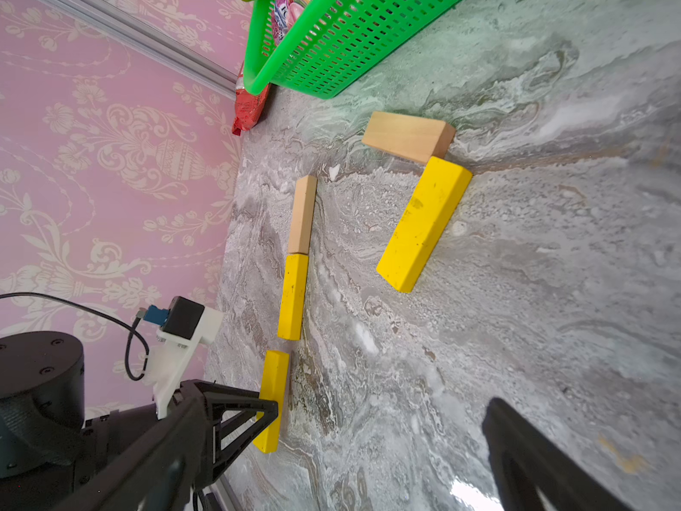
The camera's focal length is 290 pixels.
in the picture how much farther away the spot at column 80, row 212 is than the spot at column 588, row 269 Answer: About 39.0 cm
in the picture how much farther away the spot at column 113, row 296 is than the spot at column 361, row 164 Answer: About 26.5 cm
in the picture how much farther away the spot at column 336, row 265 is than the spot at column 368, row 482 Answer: About 7.5 cm
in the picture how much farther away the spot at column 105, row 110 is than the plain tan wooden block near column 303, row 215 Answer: About 20.9 cm
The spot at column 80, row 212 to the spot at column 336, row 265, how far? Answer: About 53.6 cm
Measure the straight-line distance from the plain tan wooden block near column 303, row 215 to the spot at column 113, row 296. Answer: About 46.3 cm
